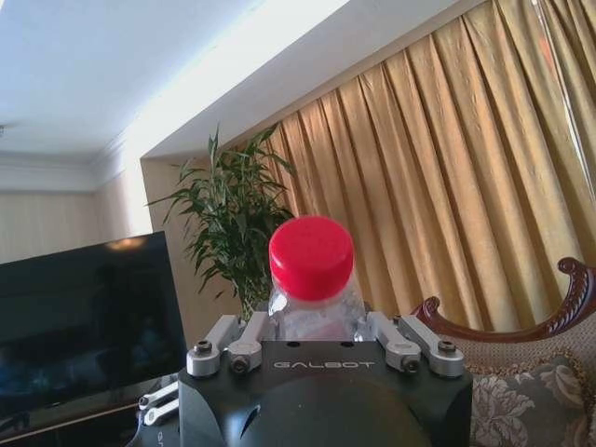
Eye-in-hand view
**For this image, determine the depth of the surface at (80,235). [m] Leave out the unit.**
3.13

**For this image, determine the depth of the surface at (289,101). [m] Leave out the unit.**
2.45

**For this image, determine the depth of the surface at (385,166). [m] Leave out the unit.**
2.39

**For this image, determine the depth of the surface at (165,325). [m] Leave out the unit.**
2.35

